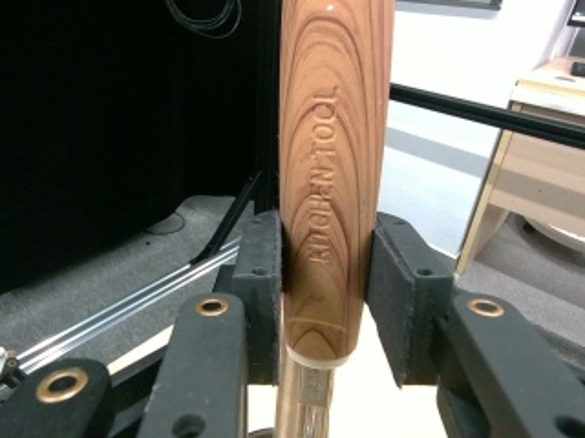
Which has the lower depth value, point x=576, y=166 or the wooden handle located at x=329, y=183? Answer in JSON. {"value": "wooden handle located at x=329, y=183"}
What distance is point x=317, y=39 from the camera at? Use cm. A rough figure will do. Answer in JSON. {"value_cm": 8}
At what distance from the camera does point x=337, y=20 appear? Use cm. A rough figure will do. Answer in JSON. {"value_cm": 8}
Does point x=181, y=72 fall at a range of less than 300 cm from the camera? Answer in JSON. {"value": true}
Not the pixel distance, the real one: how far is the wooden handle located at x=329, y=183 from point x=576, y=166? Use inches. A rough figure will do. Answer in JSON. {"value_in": 53}
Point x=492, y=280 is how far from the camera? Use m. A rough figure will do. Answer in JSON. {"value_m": 1.50}
